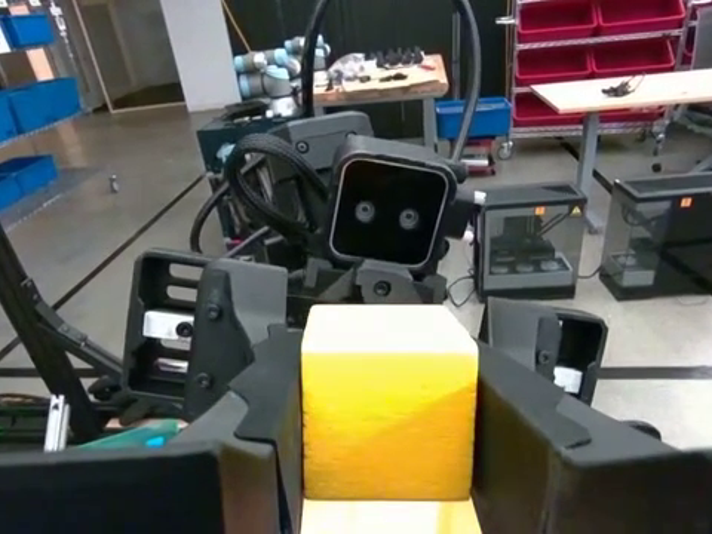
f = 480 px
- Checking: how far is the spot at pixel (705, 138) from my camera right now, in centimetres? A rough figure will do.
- The depth is 378 centimetres.
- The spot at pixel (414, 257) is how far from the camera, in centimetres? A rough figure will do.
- 21 centimetres, roughly.
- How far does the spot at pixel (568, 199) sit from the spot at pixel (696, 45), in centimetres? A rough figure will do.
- The distance is about 191 centimetres.
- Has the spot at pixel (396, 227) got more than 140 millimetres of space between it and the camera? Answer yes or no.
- yes
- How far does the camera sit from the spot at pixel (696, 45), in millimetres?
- Maybe 3077 millimetres.
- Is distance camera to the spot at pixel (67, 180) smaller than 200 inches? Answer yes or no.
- yes
